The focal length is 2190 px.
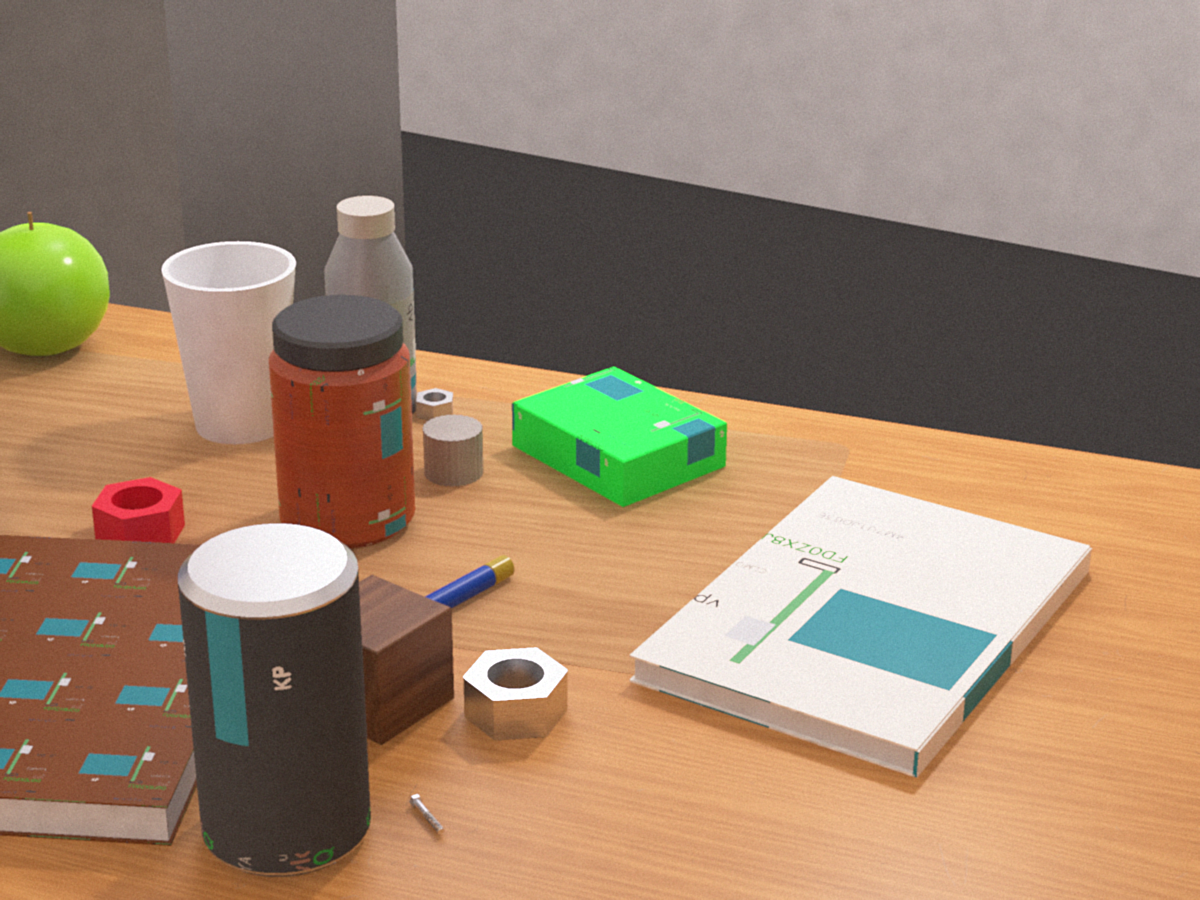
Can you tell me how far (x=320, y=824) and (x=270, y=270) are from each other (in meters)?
0.426

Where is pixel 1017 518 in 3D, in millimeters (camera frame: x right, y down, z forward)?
(209, 34, 1097)

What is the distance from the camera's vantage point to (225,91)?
91.96 inches

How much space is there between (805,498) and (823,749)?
0.224m

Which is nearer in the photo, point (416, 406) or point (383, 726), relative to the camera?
point (383, 726)

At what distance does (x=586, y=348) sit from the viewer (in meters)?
3.406

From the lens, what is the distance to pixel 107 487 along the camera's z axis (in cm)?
107.7

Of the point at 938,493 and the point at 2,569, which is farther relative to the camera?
the point at 938,493

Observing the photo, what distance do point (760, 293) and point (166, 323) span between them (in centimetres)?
236.4

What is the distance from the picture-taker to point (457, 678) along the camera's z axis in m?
0.962

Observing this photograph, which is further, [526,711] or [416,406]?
[416,406]

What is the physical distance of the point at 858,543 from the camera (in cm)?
104.4

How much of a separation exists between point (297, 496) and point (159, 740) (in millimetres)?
196

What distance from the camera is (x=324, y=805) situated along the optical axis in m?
0.824

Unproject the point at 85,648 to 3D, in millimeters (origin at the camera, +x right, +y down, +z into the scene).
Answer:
(-222, 86, 947)

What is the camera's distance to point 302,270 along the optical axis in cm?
258.1

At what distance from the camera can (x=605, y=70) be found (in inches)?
160.40
